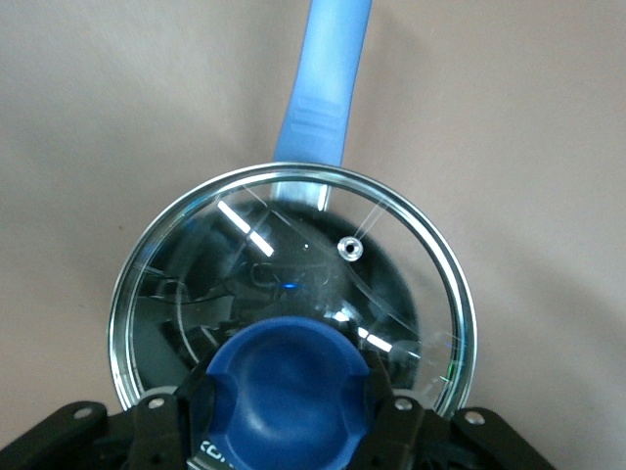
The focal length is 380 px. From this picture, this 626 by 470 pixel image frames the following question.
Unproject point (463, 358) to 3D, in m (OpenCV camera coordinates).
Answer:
(0.071, 0.057, 0.181)

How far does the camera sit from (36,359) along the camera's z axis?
28.1cm

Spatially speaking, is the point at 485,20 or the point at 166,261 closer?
the point at 166,261

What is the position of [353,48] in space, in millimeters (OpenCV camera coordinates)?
(18, -93, 184)

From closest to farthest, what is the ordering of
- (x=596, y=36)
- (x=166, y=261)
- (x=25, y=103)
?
(x=166, y=261), (x=25, y=103), (x=596, y=36)

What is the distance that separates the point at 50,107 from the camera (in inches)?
10.42

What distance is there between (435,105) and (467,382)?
197mm

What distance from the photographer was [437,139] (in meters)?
0.284

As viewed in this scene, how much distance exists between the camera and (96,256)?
0.277m

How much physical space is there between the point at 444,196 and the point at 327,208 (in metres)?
0.133

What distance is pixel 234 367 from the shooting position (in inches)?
5.31

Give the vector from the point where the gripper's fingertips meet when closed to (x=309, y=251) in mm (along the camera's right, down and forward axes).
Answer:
(7, -56, 29)

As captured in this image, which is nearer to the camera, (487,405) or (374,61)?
(374,61)

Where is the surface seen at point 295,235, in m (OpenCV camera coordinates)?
(-0.010, -0.002, 0.192)

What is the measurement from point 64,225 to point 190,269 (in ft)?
0.490

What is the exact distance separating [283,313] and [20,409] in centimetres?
24.1

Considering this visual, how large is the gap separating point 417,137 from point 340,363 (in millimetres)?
201

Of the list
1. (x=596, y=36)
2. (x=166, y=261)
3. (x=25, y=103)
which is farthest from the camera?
(x=596, y=36)

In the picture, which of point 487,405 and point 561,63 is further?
point 487,405

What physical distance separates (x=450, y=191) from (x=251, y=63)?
0.573ft

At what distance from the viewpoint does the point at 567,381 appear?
31.2 cm

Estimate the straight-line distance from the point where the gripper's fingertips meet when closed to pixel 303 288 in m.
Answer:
0.048

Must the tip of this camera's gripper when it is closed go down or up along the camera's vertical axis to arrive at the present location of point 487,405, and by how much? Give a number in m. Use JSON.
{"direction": "down", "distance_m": 0.075}

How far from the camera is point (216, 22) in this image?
10.49 inches

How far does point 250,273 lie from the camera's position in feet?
0.634

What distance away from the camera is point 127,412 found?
116 millimetres

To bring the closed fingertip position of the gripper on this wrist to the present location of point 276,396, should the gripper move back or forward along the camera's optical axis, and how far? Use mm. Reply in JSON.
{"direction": "back", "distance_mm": 26}
